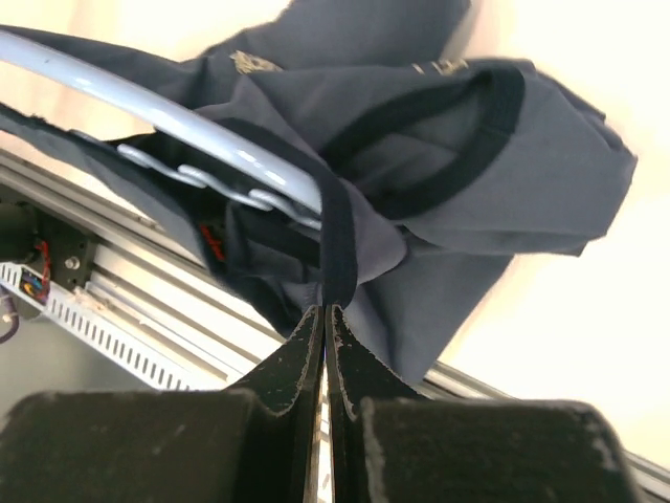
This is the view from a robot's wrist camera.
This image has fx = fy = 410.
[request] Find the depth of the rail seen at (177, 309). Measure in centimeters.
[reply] 38.8 cm
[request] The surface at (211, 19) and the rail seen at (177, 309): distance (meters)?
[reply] 0.259 m
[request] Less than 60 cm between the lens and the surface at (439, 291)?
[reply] yes
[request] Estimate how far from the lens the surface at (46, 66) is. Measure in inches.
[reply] 6.2 in
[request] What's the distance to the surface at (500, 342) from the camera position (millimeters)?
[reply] 280 mm
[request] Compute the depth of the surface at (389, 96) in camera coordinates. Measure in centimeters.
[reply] 23.2 cm
